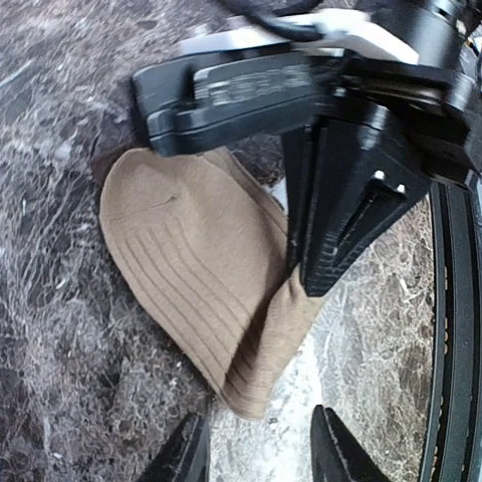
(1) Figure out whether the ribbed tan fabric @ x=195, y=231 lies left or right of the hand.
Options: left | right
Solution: left
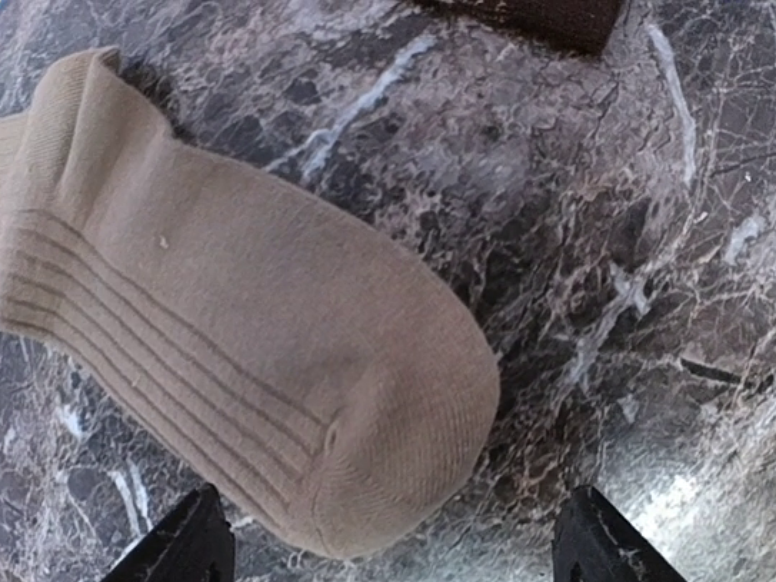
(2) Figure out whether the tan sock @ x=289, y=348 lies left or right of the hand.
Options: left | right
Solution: left
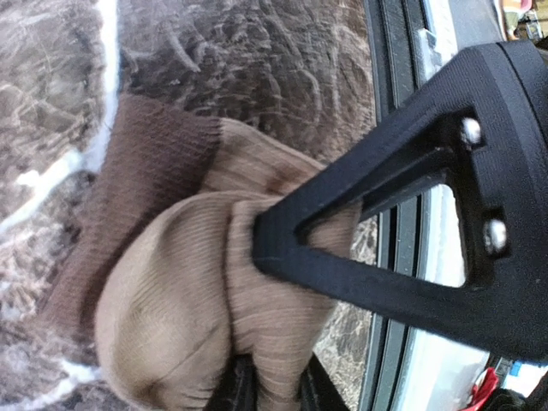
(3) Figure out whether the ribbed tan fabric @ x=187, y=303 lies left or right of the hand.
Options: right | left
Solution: left
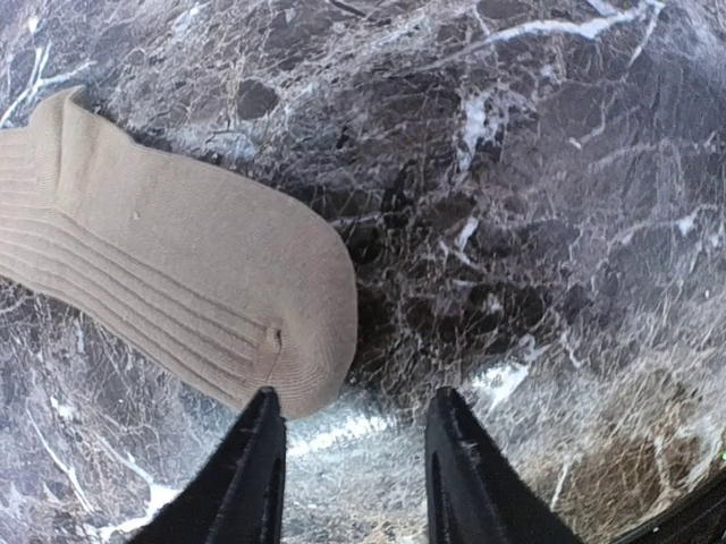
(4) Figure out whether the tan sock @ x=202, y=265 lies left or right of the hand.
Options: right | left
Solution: left
